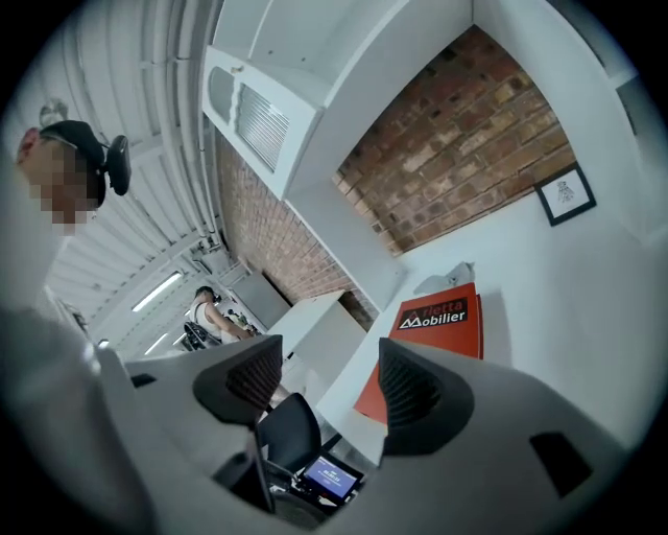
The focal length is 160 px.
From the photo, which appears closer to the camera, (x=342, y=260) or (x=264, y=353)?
(x=264, y=353)

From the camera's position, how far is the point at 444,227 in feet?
1.663

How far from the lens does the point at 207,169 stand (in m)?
1.306

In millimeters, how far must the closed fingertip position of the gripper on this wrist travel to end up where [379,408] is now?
191

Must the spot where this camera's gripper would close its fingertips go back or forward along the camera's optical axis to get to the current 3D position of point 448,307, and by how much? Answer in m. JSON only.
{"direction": "forward", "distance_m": 0.131}

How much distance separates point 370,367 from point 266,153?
0.661 m

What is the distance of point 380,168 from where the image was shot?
0.527m

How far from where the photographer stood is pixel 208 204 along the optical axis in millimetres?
1723

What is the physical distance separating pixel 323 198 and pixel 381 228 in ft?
0.989

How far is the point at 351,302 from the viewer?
1.269m

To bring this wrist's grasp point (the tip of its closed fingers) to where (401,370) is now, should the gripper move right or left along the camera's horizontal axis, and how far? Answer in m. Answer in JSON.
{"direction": "right", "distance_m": 0.040}

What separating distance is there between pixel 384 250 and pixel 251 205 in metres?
1.332

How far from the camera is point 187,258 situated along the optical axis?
2.784 metres

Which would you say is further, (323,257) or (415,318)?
(323,257)

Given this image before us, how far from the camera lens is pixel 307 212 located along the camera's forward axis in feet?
1.638

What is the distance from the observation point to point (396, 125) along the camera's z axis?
398 millimetres

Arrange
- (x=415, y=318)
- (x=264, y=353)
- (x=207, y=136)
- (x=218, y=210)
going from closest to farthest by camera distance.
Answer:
1. (x=264, y=353)
2. (x=415, y=318)
3. (x=207, y=136)
4. (x=218, y=210)

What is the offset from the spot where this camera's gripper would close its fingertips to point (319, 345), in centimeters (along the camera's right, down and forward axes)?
(-6.9, 47.3, 85.2)

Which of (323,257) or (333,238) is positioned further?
(323,257)

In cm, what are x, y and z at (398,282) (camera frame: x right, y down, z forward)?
(26.7, 7.5, 60.7)

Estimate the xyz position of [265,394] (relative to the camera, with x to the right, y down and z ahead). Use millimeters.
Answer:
(-36, 71, 68)

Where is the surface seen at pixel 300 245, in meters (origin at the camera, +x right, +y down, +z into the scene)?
(-0.250, -0.151, 1.233)

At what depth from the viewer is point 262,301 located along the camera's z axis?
2268 mm

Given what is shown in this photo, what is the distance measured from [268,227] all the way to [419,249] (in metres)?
1.275

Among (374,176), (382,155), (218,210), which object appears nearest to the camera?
(382,155)

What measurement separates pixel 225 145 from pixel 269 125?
1247 mm

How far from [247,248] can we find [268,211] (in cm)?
129.8
